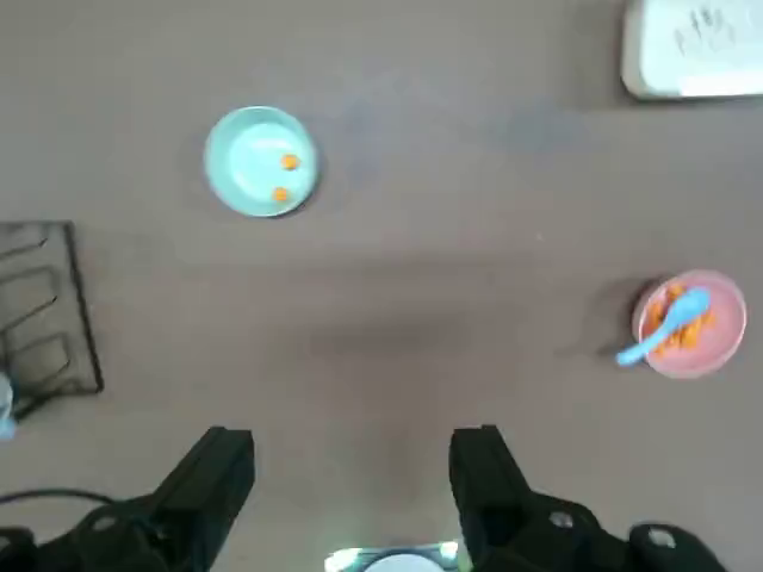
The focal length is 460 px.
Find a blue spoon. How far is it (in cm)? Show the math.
Position in the image: (693, 304)
Opposite edges: (616, 361), (708, 292)
Size in the image = √((708 - 616)² + (361 - 292)²) = 115 px
Real size ≈ 14.9 cm
Distance from the camera = focal length · real size / size in the image = 460 · 14.9 / 115 = 59.6 cm
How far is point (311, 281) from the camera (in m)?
0.59
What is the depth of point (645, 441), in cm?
67.5
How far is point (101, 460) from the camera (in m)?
0.65
